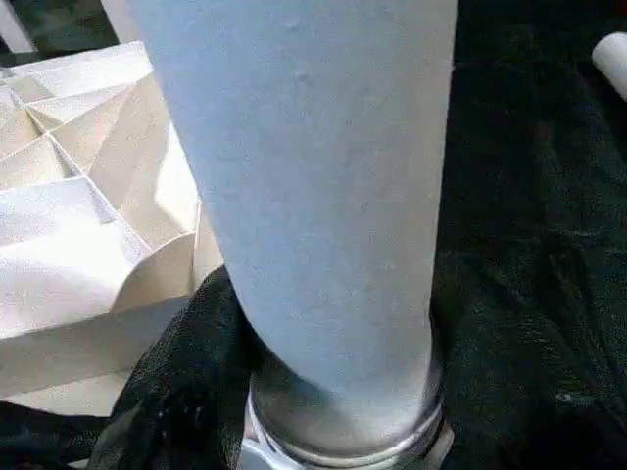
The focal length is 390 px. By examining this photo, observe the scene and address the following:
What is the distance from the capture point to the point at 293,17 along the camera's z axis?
0.136ft

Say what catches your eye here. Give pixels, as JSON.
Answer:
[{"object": "upright leg", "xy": [314, 196]}]

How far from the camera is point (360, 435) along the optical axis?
0.300 ft
